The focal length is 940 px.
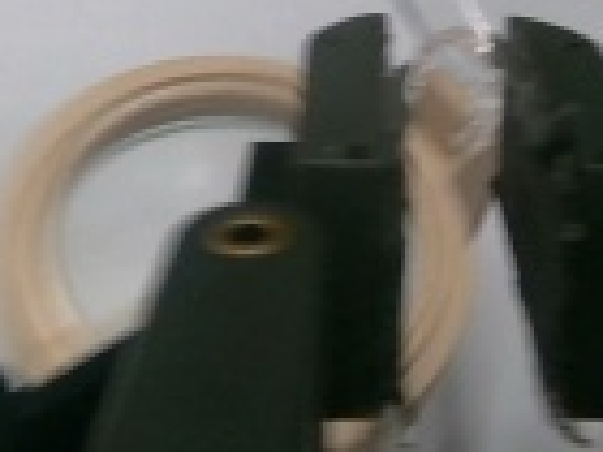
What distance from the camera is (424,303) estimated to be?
159mm

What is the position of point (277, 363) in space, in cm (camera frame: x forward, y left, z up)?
(6.5, 0.1, -0.9)

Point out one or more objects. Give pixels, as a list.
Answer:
- ring (96, 170)

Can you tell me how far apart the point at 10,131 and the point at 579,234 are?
0.227 m

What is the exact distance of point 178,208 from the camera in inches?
10.64

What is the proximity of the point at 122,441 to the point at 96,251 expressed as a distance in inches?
8.08

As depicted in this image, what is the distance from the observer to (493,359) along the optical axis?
0.259 metres

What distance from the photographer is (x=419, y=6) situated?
0.163 metres

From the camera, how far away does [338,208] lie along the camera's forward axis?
0.084 m

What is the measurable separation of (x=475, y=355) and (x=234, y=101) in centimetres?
11.8

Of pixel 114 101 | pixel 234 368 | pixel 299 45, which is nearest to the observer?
pixel 234 368

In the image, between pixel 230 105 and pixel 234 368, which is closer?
pixel 234 368

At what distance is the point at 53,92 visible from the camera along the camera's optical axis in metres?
0.286

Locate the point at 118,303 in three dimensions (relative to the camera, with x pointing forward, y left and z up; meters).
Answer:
(0.252, 0.047, -0.020)

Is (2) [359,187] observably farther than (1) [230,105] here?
No

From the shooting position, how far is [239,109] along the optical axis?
0.179m

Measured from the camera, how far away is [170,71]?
175 millimetres
